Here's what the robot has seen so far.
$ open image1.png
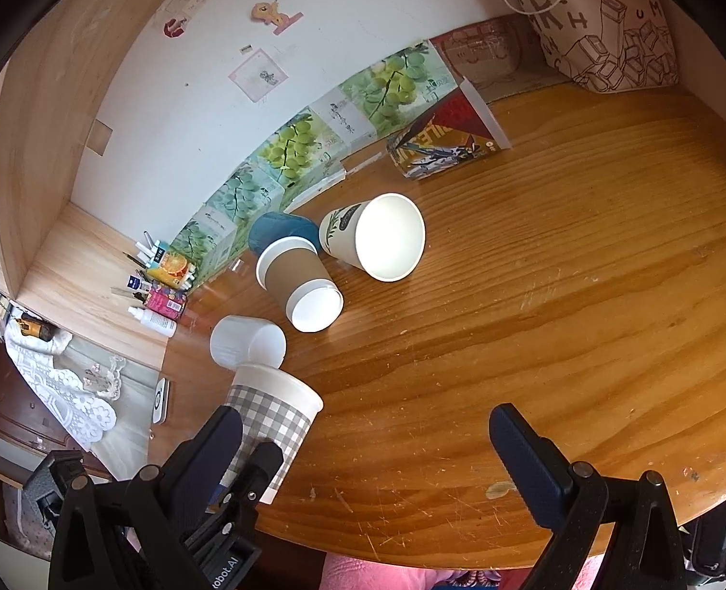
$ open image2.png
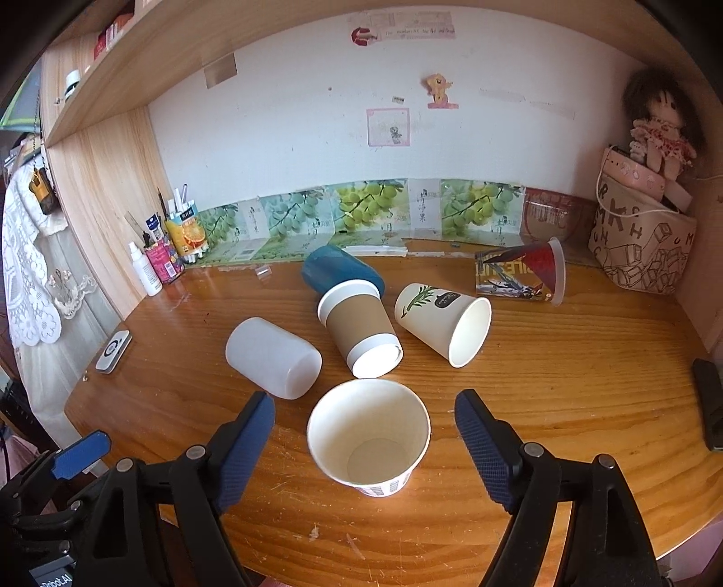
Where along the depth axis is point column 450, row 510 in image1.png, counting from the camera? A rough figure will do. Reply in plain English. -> Point column 450, row 510 in image1.png sits about 6 inches away.
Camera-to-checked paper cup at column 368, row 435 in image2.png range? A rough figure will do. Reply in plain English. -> Estimated at 7 inches.
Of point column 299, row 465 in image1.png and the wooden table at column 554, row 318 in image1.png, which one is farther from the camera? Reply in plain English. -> Point column 299, row 465 in image1.png is farther.
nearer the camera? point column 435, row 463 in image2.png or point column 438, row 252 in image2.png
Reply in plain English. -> It's point column 435, row 463 in image2.png.
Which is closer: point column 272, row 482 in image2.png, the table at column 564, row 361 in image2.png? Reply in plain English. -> The nearer one is point column 272, row 482 in image2.png.
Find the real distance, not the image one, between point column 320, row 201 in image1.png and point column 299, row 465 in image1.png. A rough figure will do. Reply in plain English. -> 14 inches
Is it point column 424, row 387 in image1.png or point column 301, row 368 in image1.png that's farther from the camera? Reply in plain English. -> point column 301, row 368 in image1.png
